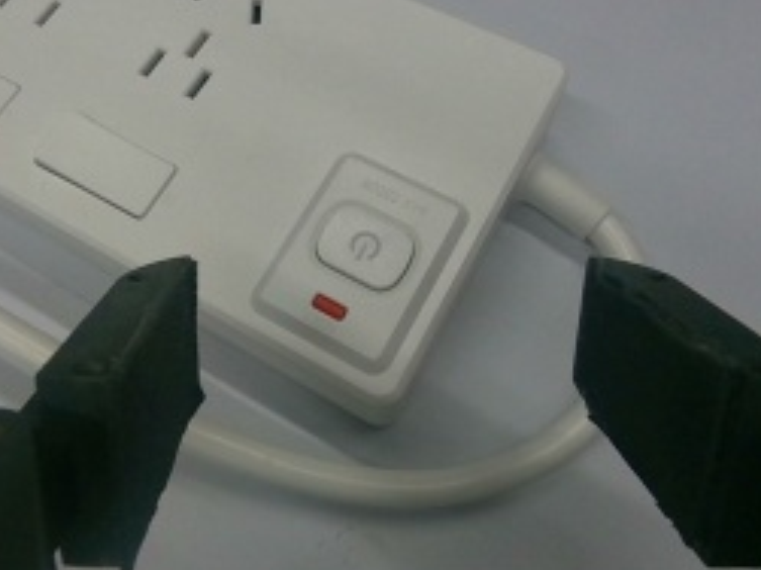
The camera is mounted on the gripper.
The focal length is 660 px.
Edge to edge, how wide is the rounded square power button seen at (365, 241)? 2 cm
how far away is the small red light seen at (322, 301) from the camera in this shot 12 cm
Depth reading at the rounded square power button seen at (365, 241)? 13 cm
